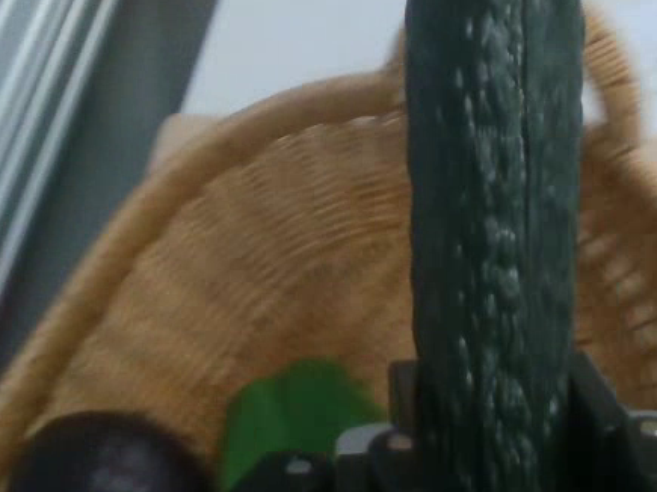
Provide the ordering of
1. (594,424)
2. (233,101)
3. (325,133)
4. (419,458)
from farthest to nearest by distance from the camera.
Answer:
(233,101)
(325,133)
(594,424)
(419,458)

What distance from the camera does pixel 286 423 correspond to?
350 mm

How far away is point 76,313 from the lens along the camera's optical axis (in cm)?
36.4

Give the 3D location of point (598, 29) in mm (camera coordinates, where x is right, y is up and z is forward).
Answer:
(98, 79, 336)

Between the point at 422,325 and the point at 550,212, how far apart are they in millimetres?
29

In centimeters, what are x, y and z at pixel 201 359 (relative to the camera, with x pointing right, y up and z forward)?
(-5.6, -5.1, 40.4)

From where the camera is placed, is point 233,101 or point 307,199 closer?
point 307,199

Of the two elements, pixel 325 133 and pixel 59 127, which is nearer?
pixel 325 133

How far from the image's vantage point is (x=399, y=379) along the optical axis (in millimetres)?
165

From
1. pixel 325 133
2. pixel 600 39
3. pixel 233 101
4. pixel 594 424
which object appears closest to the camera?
pixel 594 424

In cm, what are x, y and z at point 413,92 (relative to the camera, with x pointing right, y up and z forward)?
(1.4, 2.6, 15.6)

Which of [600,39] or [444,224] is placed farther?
[600,39]

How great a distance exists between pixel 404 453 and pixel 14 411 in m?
0.261

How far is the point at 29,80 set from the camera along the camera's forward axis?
21.05 inches

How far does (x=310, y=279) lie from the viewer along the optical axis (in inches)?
16.58

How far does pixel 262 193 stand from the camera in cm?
41.0

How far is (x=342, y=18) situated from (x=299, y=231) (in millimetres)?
141

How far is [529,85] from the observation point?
0.482ft

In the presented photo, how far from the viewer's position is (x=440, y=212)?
0.151m

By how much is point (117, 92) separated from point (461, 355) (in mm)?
587

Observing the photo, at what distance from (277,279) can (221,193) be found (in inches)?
1.94

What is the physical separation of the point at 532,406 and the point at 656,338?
0.784 feet

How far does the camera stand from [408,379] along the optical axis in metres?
0.163
